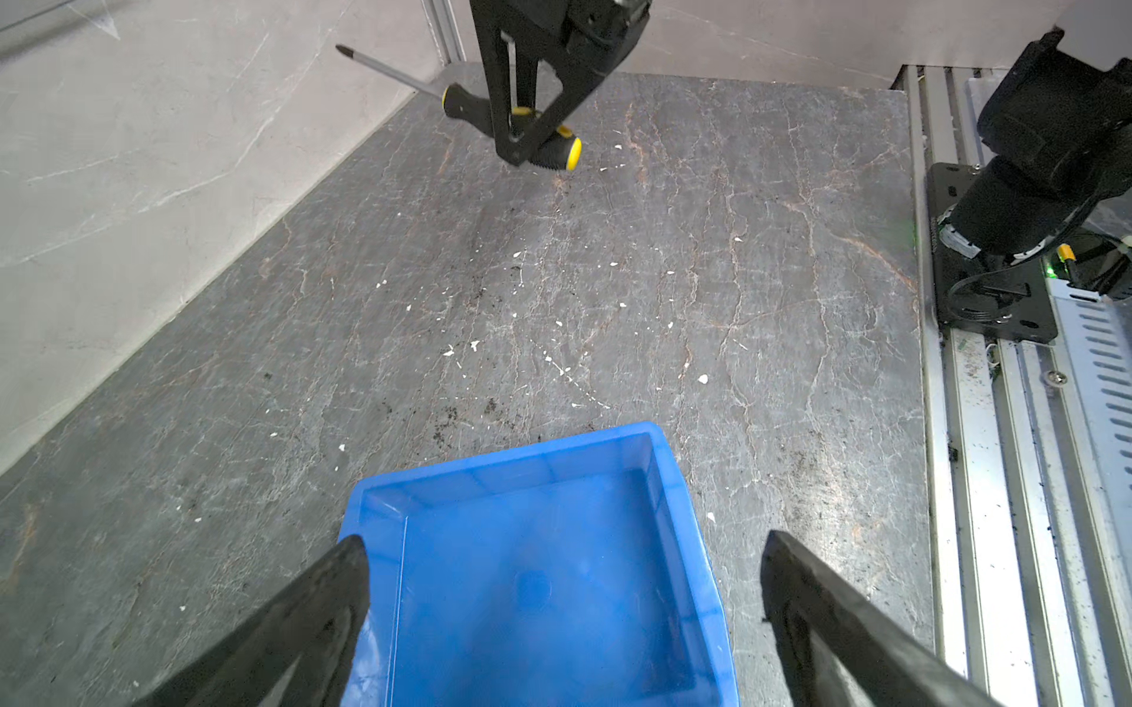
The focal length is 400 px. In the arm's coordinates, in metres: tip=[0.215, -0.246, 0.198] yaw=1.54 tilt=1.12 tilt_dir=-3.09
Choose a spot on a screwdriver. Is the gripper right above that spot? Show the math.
Screwdriver: pixel (556, 155)
Where the gripper would land: (612, 626)
Offset right in the image ≈ -0.004 m
Offset up in the image ≈ 0.188 m
Image right, in the arm's axes = (cos(yaw), sin(yaw)) = (cos(1.54), sin(1.54)) = (0.031, 1.000)
Image up, in the arm's axes = (-sin(yaw), cos(yaw)) = (-1.000, 0.031)
Move = offset right · image right + offset up · image up = -0.004 · (0.031, 1.000) + 0.188 · (-1.000, 0.031) = (-0.188, 0.002) m
New position = tip + move = (0.215, -0.246) + (-0.188, 0.002) = (0.027, -0.244) m
Length of the move = √((-0.188)² + 0.002²) = 0.188 m
Lined up (within 0.02 m)? 0.188 ≥ 0.02, so no
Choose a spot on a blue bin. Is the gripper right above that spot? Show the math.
Blue bin: pixel (544, 595)
Where the gripper would land: (612, 626)
Offset right in the image ≈ -0.043 m
Offset up in the image ≈ 0.017 m
Image right, in the arm's axes = (cos(yaw), sin(yaw)) = (cos(1.54), sin(1.54)) = (0.031, 1.000)
Image up, in the arm's axes = (-sin(yaw), cos(yaw)) = (-1.000, 0.031)
Move = offset right · image right + offset up · image up = -0.043 · (0.031, 1.000) + 0.017 · (-1.000, 0.031) = (-0.018, -0.042) m
New position = tip + move = (0.215, -0.246) + (-0.018, -0.042) = (0.197, -0.288) m
Length of the move = √((-0.018)² + (-0.042)²) = 0.046 m
Lined up (within 0.02 m)? 0.046 ≥ 0.02, so no
